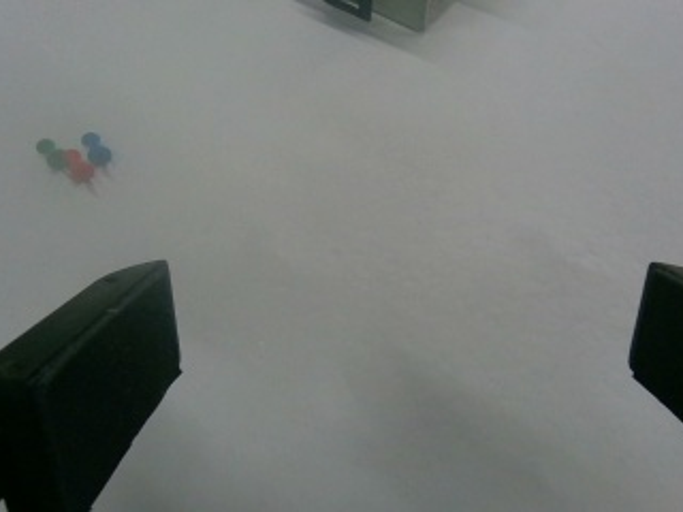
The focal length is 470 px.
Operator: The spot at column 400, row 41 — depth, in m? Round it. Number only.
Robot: 0.22
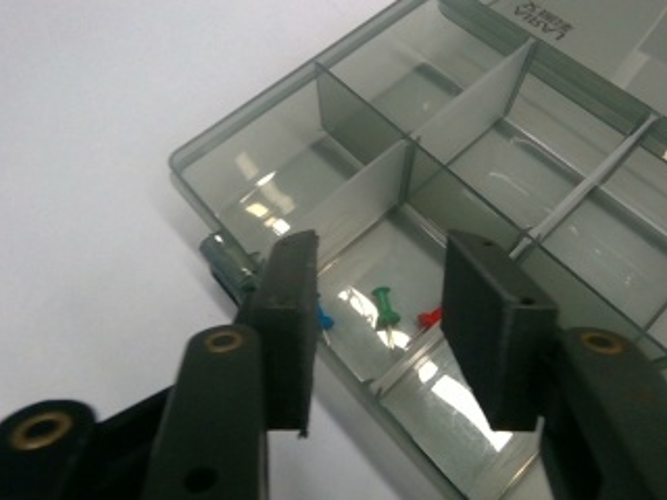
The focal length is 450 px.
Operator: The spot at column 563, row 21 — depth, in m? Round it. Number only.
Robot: 0.22
